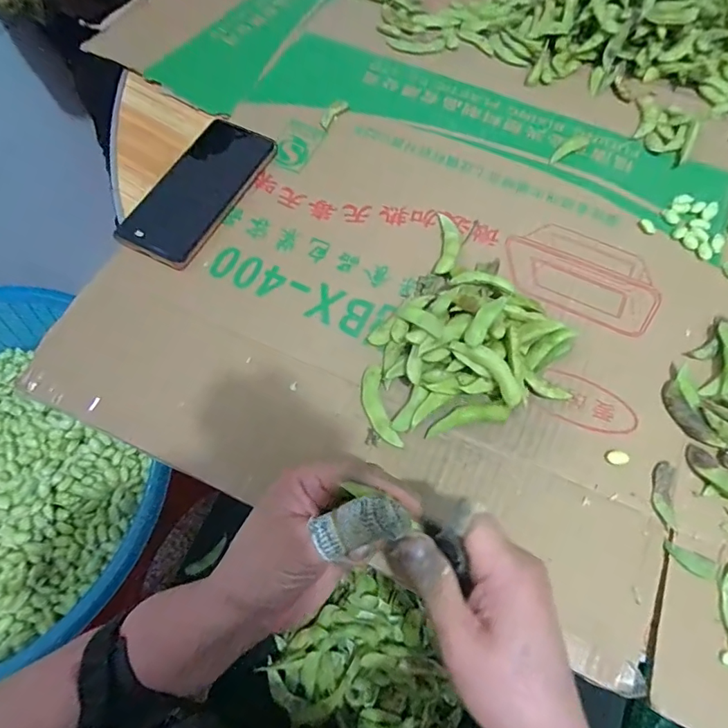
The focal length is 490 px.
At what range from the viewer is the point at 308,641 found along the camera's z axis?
0.490 meters

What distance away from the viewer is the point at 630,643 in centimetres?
31.8

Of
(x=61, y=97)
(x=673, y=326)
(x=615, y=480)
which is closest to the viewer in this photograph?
(x=615, y=480)

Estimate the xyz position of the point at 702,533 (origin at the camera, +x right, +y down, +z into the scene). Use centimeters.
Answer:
(24.1, 12.0, 34.7)

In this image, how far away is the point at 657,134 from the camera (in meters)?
0.498

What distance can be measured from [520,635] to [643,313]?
305mm

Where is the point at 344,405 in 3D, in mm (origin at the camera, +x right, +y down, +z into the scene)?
(-15, 33, 381)

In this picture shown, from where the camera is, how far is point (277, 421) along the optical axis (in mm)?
371

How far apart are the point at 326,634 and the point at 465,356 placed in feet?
1.058

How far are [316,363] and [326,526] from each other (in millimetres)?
164

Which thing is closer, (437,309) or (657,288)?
(437,309)

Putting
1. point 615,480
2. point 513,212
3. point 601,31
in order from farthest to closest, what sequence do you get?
1. point 601,31
2. point 513,212
3. point 615,480

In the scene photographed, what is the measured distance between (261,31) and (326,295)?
0.386 metres

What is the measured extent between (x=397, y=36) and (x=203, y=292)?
38.7cm

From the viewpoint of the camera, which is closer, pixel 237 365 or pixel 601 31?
pixel 237 365

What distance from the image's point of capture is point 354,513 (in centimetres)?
25.4

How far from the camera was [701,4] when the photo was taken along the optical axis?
1.645 ft

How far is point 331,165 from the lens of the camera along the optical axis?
0.482 meters

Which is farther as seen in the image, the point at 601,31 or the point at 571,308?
the point at 601,31

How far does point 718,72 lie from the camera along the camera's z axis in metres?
0.522

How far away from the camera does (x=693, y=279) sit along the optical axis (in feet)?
1.424

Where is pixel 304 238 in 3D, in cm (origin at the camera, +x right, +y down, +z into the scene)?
(-5.5, -11.5, 44.7)

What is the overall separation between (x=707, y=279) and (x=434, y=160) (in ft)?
0.894
